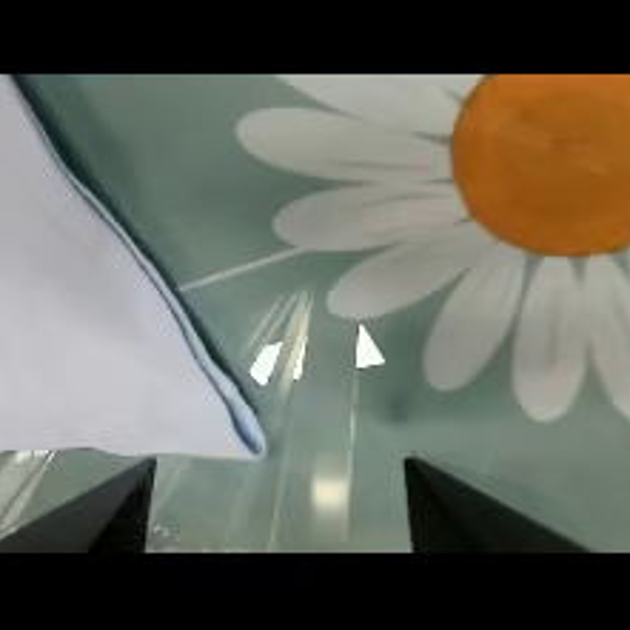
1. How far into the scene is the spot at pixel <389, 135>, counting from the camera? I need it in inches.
The depth is 5.1 in.
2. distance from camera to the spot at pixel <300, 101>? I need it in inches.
5.2 in.
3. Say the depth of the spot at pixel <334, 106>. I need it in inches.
Around 5.1 in.
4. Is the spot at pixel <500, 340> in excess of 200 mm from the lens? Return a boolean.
false
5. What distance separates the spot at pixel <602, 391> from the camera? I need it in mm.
About 154 mm.
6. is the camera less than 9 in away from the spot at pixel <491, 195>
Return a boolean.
true
